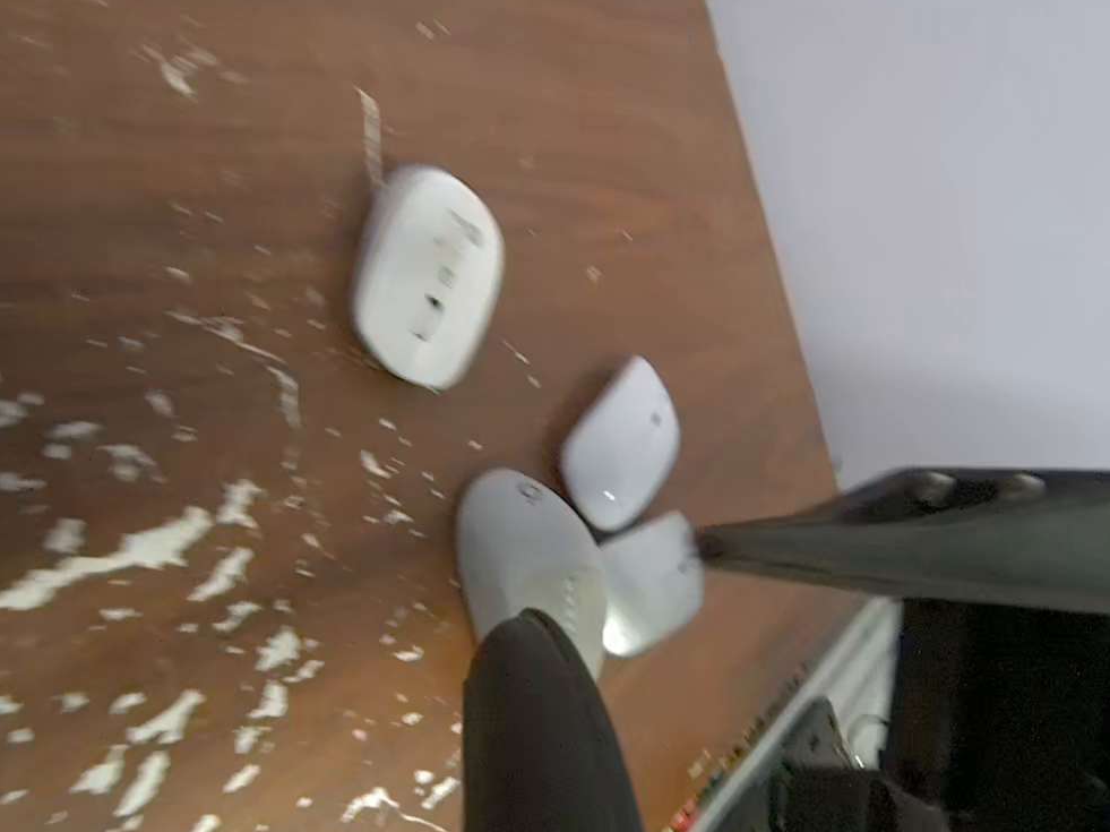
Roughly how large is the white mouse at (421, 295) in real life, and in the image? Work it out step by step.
Physical span ≈ 8.7 cm
Edge pixels: (398, 376), (455, 178)
Span in pixels = sqrt((455 - 398)^2 + (376 - 178)^2) = 206 px
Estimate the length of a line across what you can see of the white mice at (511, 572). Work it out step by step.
Physical span ≈ 6.3 cm
Edge pixels: (459, 572), (602, 572)
Span in pixels = 602 - 459 = 143 px
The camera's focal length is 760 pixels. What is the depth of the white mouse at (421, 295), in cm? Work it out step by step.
Depth = focal length * physical span / span in pixels = 760 * 8.7 / 206 = 32.1 cm
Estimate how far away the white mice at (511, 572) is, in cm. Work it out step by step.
Depth = focal length * physical span / span in pixels = 760 * 6.3 / 143 = 33.5 cm
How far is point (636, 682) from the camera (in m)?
0.415
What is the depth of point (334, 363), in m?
0.306
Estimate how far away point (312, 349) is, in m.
0.300
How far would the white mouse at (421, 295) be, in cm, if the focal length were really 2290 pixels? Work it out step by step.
Depth = focal length * physical span / span in pixels = 2290 * 8.7 / 206 = 96.7 cm
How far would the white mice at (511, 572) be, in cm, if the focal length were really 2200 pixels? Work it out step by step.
Depth = focal length * physical span / span in pixels = 2200 * 6.3 / 143 = 96.9 cm
